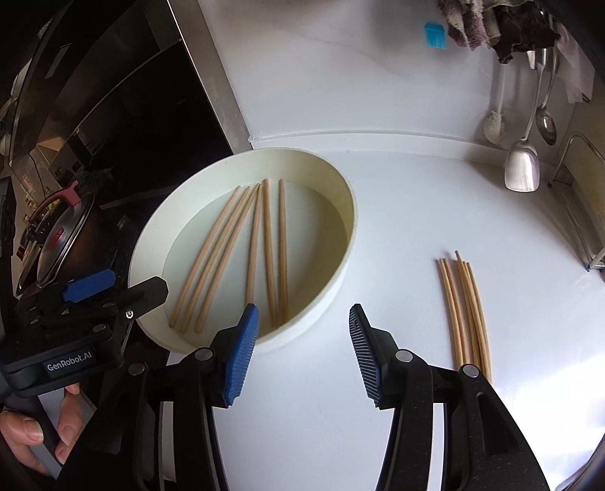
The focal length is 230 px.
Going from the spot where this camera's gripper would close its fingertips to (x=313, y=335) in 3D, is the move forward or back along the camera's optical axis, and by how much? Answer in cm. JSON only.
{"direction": "forward", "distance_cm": 10.6}

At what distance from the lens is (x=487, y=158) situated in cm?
31.5

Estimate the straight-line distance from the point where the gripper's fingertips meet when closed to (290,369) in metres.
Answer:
0.120

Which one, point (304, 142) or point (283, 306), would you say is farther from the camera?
point (304, 142)

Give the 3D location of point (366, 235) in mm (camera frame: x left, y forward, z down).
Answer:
(-81, 292, -29)

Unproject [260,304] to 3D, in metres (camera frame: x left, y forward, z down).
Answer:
(0.044, 0.237, 0.049)

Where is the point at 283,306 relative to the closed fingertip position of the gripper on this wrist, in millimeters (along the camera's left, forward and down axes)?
(20, 100, 12)

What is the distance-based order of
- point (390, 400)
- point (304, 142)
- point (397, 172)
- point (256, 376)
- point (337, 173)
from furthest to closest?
point (304, 142), point (397, 172), point (337, 173), point (256, 376), point (390, 400)

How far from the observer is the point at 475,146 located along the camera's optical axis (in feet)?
1.011

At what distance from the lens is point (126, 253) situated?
0.316 meters

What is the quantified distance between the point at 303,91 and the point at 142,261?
367mm

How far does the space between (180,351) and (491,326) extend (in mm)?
317

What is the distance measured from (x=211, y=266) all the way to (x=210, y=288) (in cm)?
3.5

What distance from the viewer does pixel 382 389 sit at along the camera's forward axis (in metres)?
0.066

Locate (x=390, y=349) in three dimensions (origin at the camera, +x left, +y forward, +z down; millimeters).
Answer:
(-33, 79, 35)

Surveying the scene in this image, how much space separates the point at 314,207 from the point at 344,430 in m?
0.261

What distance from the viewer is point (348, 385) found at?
20.0cm

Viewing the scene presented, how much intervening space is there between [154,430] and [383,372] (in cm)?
8.1

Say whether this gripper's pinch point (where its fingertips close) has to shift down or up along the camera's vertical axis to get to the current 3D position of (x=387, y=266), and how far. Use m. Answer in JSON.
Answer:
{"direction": "up", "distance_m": 0.026}

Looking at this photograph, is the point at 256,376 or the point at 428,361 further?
the point at 256,376

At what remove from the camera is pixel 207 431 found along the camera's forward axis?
4.6cm

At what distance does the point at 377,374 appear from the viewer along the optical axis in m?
0.071

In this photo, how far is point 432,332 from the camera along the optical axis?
0.684 ft

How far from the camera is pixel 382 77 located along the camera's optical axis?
0.275m

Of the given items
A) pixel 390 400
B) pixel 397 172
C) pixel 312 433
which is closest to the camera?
pixel 390 400

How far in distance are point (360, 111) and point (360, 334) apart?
0.385 m
